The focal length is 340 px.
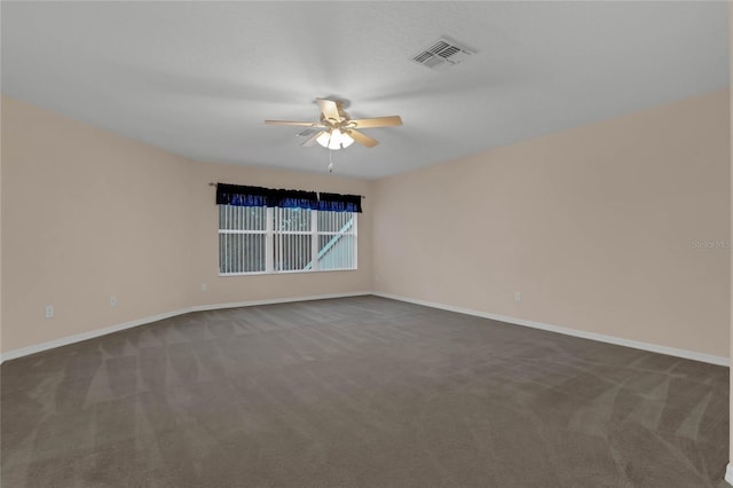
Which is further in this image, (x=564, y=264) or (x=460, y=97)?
(x=564, y=264)

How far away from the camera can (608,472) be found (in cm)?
172

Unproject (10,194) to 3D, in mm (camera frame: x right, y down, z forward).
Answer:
(-3543, -496, 3430)

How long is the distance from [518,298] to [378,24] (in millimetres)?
4051

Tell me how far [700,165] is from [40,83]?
246 inches

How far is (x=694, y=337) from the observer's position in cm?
339

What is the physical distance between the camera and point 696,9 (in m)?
2.12

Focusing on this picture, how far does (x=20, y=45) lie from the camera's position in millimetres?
2488

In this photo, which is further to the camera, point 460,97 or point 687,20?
point 460,97

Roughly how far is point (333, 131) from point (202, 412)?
2.73m

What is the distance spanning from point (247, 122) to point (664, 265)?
4.82 meters

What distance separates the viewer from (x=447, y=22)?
225 centimetres

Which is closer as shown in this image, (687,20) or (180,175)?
(687,20)

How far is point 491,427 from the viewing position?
7.00ft

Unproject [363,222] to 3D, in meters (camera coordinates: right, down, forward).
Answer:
(-0.06, -0.48, 7.77)

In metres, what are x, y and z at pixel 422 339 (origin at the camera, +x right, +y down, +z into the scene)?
(0.67, 1.15, 4.14)

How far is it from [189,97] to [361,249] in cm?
489

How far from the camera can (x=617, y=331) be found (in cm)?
392

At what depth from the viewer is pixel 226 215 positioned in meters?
6.25

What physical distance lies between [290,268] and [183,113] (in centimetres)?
369

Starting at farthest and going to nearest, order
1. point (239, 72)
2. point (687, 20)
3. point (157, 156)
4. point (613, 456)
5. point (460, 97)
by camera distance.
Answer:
point (157, 156), point (460, 97), point (239, 72), point (687, 20), point (613, 456)

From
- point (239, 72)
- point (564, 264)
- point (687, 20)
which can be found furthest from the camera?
point (564, 264)

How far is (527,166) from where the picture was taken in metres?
4.83
